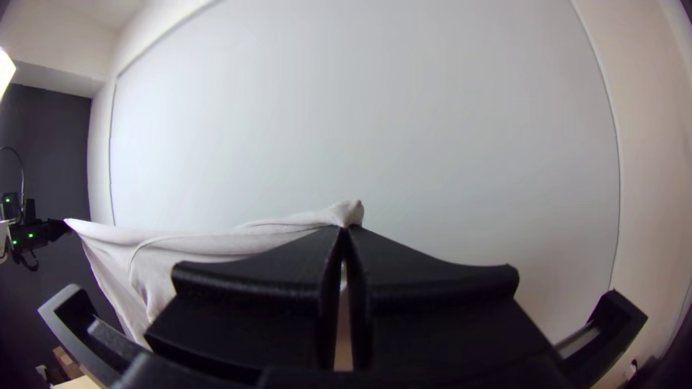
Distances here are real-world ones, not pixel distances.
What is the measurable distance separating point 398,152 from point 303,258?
1.303 feet

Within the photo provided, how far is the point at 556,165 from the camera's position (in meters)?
0.357

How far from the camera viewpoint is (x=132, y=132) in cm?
66.4

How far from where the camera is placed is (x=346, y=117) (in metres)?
0.467

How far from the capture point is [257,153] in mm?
511

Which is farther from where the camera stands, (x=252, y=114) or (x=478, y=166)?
(x=252, y=114)

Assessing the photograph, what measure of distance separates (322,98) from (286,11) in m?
0.275

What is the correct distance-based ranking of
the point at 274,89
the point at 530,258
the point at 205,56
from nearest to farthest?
1. the point at 530,258
2. the point at 274,89
3. the point at 205,56

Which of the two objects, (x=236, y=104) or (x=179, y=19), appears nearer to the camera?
(x=236, y=104)

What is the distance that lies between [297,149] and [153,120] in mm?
566

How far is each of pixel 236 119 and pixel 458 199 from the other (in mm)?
498

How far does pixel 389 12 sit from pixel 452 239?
0.480 metres

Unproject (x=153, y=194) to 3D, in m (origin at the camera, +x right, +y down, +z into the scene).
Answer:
(-0.598, 0.096, 0.603)

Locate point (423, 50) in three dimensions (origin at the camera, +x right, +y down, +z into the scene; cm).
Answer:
(15.6, -22.6, 43.7)

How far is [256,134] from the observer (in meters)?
0.514

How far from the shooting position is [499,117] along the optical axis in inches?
15.52

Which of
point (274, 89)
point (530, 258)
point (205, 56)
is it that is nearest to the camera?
point (530, 258)

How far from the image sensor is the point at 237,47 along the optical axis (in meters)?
0.552

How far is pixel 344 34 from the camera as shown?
18.97 inches

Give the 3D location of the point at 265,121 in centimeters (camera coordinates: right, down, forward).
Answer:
(-17.0, -9.3, 51.1)

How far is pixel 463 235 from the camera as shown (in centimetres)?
40.3

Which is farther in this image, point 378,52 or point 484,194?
point 378,52

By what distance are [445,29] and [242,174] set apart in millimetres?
536
